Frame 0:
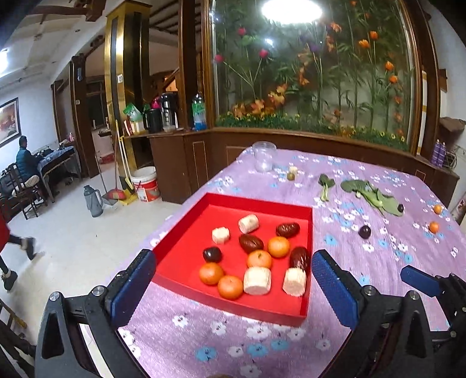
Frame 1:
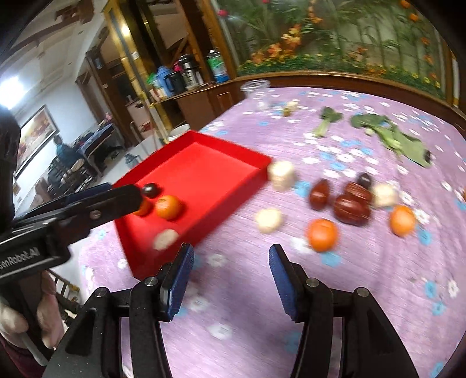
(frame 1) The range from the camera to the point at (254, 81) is 44.2 cm.
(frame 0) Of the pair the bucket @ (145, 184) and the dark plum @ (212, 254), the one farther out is the bucket.
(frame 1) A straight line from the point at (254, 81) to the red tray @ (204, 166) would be 33.5 cm long.
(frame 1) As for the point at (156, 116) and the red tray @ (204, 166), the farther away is the point at (156, 116).
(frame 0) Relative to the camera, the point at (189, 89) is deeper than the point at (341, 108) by 31.7 cm.
